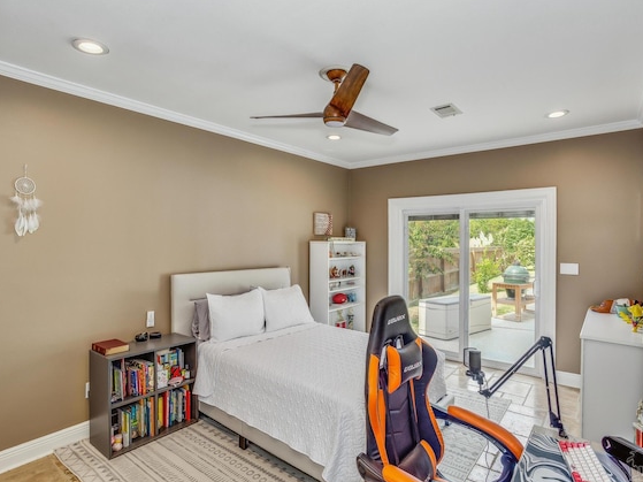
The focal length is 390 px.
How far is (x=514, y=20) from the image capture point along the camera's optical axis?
77.3 inches

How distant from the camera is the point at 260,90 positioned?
289 cm

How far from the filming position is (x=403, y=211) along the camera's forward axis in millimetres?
5195

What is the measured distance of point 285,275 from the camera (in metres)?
4.45

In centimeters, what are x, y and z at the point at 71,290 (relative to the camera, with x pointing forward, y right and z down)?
(287, -185, 37)

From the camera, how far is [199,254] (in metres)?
3.73

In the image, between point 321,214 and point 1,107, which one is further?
point 321,214

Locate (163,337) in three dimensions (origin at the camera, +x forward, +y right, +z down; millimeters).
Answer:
(3293, -1337, 820)

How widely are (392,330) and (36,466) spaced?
2.65 metres

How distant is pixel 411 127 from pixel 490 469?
293 centimetres

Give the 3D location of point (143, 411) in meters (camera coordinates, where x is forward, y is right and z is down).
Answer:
(2.94, -1.35, 1.29)

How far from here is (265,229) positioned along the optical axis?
4.40 metres

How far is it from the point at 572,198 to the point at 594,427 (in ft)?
7.83

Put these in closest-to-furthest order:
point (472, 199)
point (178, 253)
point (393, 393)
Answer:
point (393, 393), point (178, 253), point (472, 199)

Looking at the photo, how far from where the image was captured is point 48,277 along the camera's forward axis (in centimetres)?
276

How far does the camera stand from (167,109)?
3.39 metres

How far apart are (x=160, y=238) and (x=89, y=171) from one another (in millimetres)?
766

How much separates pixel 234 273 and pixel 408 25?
2.72 meters

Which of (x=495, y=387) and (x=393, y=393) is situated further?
(x=495, y=387)

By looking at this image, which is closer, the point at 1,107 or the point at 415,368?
the point at 415,368

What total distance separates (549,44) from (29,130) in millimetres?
3359

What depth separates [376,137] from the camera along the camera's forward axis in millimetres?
4149

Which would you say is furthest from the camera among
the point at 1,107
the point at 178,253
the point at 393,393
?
the point at 178,253
